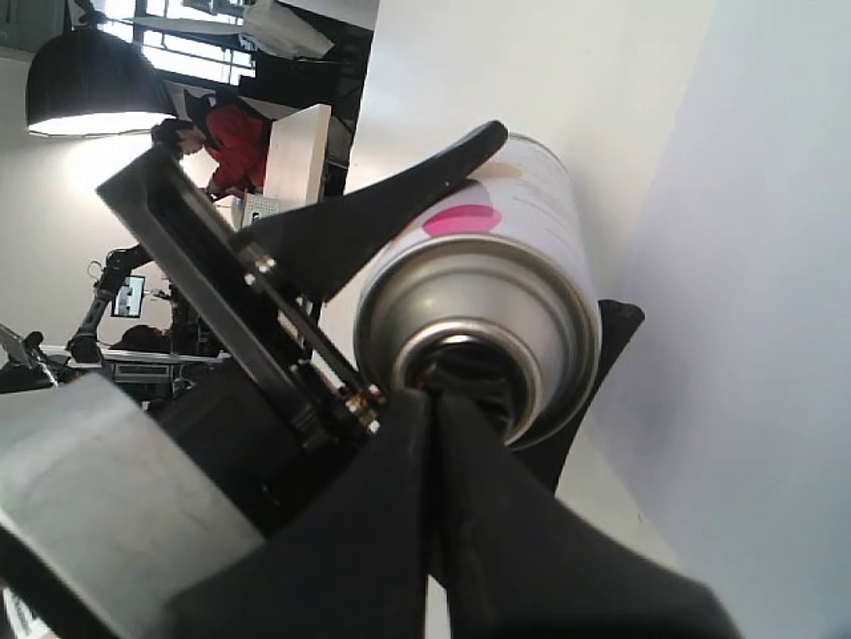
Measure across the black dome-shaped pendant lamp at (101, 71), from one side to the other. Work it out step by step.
Physical size ≈ 45.0 cm
Edges: (101, 31), (101, 135)
Apparent size = 135 − 31 = 104 px
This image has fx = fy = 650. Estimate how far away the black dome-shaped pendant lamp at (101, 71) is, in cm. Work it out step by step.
Distance from the camera = focal length × physical size ÷ apparent size = 650 × 45.0 ÷ 104 = 281.2 cm
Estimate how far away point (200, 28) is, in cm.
322.8
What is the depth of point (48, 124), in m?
2.884
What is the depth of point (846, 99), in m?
0.174
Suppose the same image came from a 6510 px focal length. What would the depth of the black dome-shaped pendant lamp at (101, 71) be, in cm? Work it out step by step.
Distance from the camera = focal length × physical size ÷ apparent size = 6510 × 45.0 ÷ 104 = 2816.8 cm
